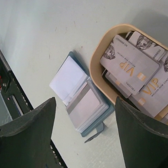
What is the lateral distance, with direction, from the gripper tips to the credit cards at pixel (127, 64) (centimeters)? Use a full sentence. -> The left/right displacement of the credit cards at pixel (127, 64) relative to the tool tip is 6.3 cm to the right.
